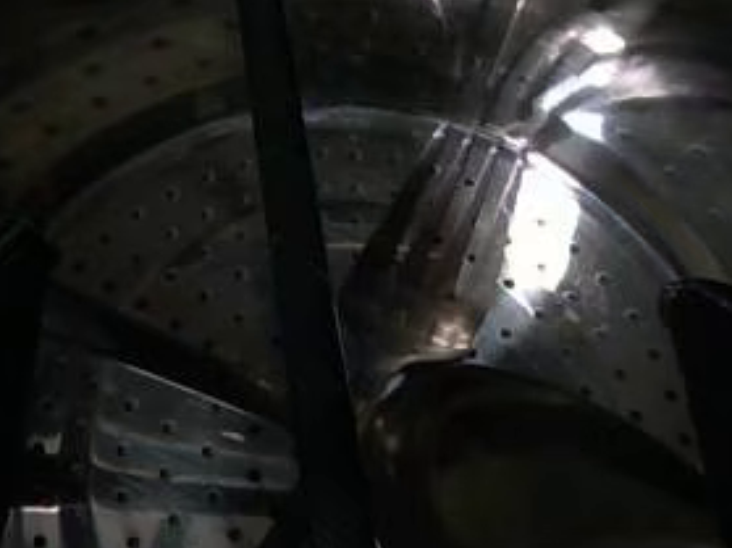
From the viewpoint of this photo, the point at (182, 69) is 19.0 centimeters away.
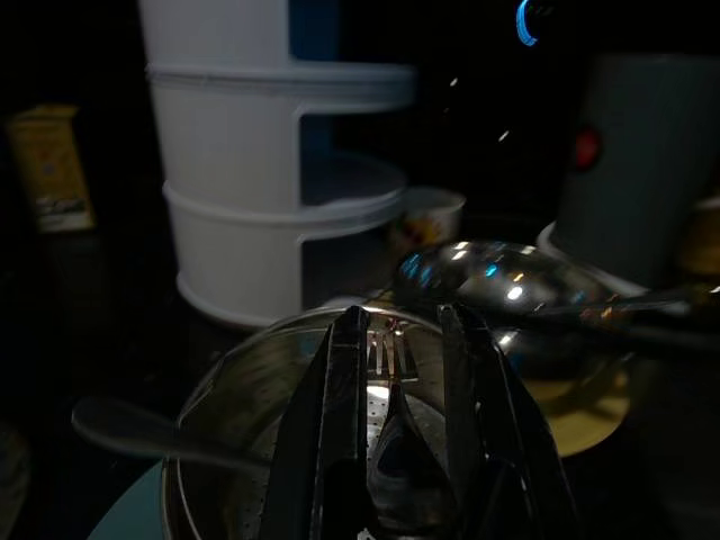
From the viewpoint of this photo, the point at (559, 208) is 49.2 centimeters away.
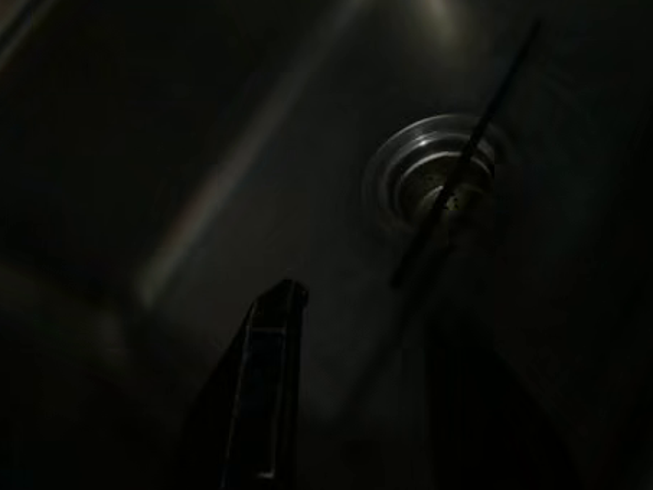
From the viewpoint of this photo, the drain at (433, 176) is 39.5 centimeters away.
